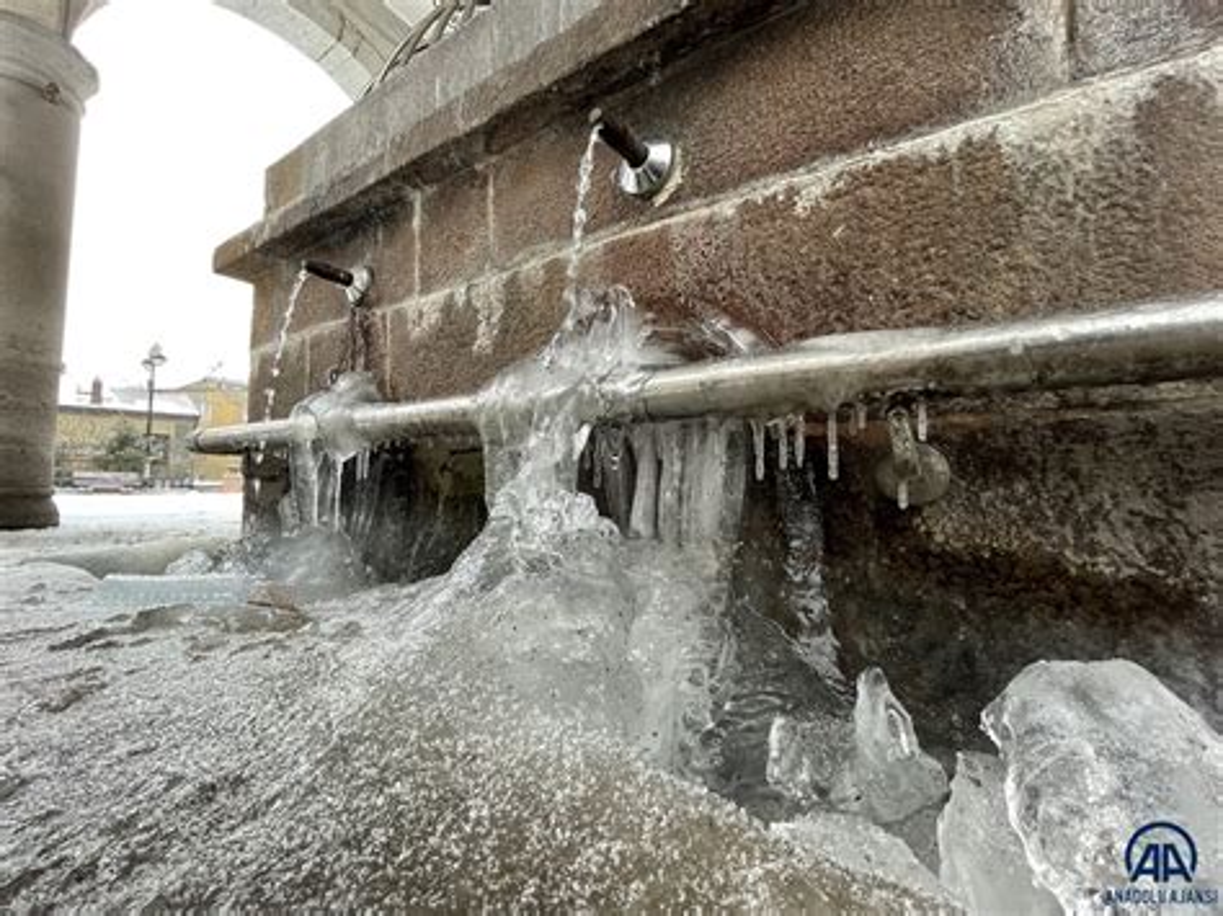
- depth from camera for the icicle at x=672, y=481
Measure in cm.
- 129.1 cm.
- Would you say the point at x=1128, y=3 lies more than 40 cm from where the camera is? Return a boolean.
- True
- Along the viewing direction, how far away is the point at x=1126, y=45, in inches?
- 40.0 in.
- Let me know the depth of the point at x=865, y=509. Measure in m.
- 1.155 m.
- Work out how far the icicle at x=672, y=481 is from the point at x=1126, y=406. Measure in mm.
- 649 mm.
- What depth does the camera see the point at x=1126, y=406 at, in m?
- 0.974 m.
